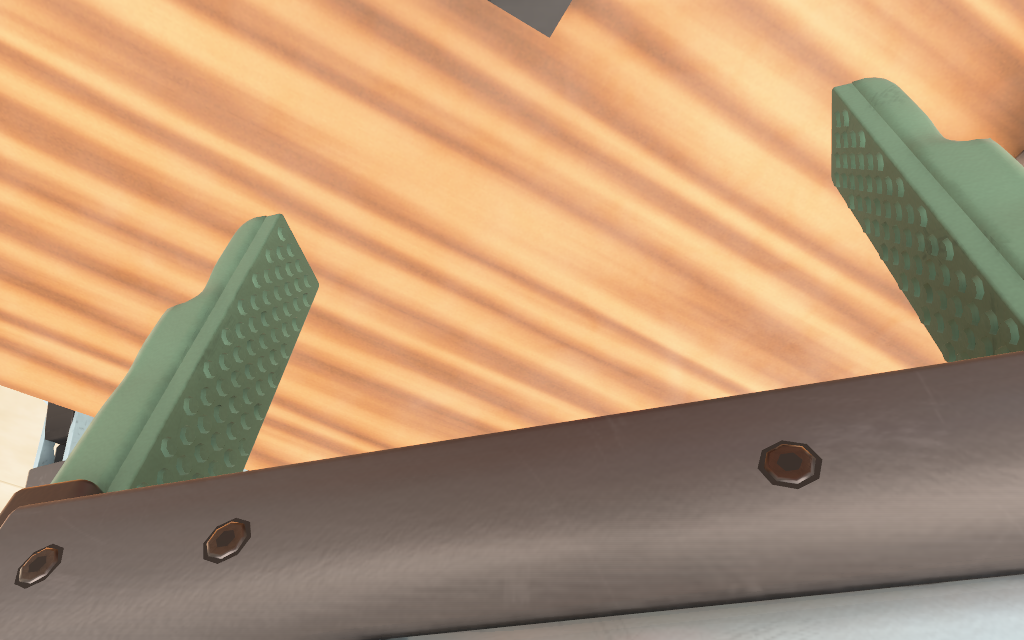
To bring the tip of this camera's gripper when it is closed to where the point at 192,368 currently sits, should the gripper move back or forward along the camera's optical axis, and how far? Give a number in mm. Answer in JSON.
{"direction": "back", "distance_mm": 34}

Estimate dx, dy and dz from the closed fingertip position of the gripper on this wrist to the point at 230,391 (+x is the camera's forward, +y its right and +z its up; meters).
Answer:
(-0.025, -0.056, -0.038)

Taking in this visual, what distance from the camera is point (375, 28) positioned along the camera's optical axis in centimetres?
34.0

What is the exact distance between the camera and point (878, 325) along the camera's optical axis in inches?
17.59

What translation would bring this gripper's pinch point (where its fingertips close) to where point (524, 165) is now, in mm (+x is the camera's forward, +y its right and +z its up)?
(233, -1, 56)

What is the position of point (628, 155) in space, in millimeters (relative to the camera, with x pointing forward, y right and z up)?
(378, 61, 86)

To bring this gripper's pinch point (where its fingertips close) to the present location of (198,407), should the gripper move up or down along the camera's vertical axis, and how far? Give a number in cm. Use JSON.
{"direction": "down", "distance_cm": 3.9}

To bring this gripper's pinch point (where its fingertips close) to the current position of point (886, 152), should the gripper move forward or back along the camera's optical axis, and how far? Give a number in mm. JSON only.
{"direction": "back", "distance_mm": 38}

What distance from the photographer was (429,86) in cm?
35.7

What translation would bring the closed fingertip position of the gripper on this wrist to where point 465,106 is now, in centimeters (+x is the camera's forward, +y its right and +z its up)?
(21.3, -3.1, 8.1)

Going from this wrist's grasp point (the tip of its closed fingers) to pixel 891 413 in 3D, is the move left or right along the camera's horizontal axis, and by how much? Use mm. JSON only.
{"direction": "right", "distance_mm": 24}

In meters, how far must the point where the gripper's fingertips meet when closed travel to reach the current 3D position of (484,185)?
0.25

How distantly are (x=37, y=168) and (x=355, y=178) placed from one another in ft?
0.56

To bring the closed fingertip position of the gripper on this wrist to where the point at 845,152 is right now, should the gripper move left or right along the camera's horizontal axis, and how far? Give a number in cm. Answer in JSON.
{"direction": "right", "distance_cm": 5.3}

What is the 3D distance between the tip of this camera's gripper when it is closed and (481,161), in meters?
0.24

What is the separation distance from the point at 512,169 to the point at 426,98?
0.188 feet

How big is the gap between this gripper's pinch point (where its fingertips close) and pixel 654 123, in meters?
0.24

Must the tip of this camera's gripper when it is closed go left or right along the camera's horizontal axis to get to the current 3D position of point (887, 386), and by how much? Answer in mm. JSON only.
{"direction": "right", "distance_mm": 24}

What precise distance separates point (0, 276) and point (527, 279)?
0.31 m

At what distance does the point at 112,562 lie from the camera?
0.07m
